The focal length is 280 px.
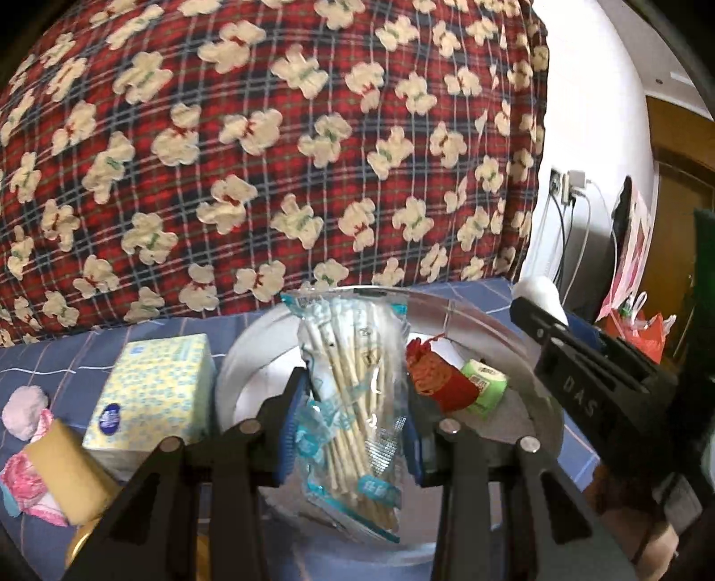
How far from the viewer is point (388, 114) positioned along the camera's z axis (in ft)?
1.055

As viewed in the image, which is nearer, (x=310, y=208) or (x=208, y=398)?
(x=208, y=398)

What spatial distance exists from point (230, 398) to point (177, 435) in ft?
0.189

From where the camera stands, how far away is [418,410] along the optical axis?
0.087m

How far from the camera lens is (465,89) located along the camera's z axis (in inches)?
12.79

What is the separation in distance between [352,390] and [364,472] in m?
0.033

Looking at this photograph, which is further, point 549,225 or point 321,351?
point 549,225

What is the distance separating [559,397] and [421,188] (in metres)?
0.388

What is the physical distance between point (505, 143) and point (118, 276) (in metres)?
0.700

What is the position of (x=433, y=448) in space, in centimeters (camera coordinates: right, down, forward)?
(2.5, 4.3, 7.1)

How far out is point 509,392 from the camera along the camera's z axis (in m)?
0.227

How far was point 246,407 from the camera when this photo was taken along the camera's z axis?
208 millimetres

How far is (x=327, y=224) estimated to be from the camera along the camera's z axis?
37.3cm

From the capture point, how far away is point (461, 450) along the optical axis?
6.5 centimetres

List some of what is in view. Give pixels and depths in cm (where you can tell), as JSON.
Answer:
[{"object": "green pack", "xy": [485, 387]}, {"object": "tan block", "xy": [76, 478]}, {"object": "red pouch", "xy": [440, 380], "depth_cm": 18.9}, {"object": "blue cloth", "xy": [54, 358]}, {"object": "tissue box", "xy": [154, 393], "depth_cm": 15.3}, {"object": "round tin", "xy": [514, 331]}]

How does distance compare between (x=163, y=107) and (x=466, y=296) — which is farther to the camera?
(x=466, y=296)

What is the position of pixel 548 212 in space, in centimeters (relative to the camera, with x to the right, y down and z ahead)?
(53.9, -25.4, 56.5)

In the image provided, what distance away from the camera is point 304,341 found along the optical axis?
0.121 meters
